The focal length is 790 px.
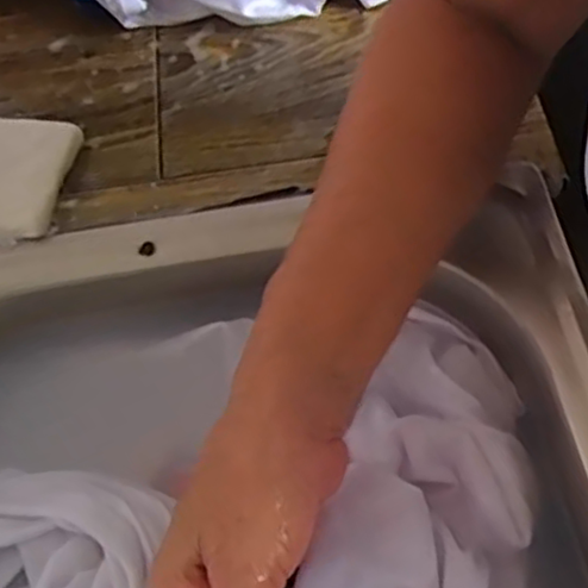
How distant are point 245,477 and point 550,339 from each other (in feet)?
0.561

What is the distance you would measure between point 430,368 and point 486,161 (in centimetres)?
10.6

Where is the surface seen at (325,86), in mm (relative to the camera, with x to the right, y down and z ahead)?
(20, -123, 483)

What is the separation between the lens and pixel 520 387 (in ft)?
1.279

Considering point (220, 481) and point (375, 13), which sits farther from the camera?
point (375, 13)

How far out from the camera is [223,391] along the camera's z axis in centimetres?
40.7

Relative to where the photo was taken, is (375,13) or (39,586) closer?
(39,586)

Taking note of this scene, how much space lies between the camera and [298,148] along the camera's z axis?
44.9 cm

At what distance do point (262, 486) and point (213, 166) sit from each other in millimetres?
230

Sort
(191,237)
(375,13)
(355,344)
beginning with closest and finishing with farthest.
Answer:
(355,344) < (191,237) < (375,13)

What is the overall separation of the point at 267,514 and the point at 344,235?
0.111 m

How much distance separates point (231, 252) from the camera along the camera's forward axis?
41.7cm

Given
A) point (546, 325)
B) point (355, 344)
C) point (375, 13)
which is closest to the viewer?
point (355, 344)

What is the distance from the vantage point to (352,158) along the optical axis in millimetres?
327

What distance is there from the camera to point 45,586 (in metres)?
0.339

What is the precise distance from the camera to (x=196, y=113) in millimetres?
479

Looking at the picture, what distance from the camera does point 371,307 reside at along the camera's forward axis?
1.024ft

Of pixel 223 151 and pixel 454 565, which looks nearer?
pixel 454 565

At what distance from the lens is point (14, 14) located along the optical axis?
0.550m

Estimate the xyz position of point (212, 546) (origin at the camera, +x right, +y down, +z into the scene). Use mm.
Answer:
(-28, 87, 267)

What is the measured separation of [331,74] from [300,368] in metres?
0.255

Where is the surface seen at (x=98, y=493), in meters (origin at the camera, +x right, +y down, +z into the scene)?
(-0.091, 0.093, 0.368)

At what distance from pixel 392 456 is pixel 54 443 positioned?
6.63 inches
